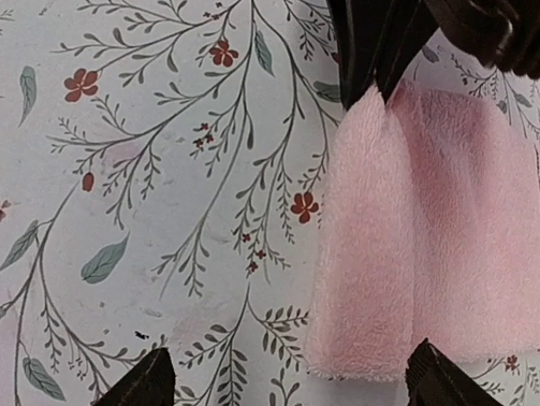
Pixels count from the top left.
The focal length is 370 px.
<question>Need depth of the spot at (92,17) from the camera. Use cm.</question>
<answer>~15.9 centimeters</answer>
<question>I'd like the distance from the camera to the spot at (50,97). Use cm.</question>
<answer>~14.7 centimeters</answer>
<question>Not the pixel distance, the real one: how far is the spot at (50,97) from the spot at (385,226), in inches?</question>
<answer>~6.5 inches</answer>
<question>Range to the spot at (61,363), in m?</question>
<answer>~0.129 meters</answer>
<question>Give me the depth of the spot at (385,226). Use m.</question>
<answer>~0.151 meters</answer>
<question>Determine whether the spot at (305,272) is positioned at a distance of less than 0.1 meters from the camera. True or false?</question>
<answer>False</answer>
